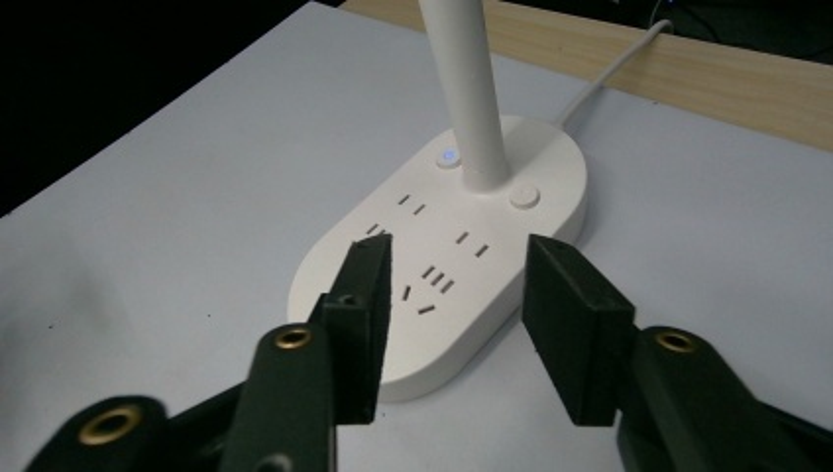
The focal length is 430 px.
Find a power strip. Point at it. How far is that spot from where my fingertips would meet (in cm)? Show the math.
Where the fingertips would meet: pixel (449, 260), depth ≈ 11.2 cm
Power strip: pixel (460, 231), depth ≈ 21.2 cm
Ahead = object depth − fingertip depth = 21.2 − 11.2 = 10.0 cm
Right of the fingertips ≈ 1.3 cm
Down from the fingertips ≈ -0.9 cm
Total distance = √(ahead² + right² + down²) = √(10.0² + 1.3² + (-0.9)²) = 10.1 cm
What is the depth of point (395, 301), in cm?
19.8
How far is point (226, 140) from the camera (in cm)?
37.3
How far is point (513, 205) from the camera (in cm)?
21.0
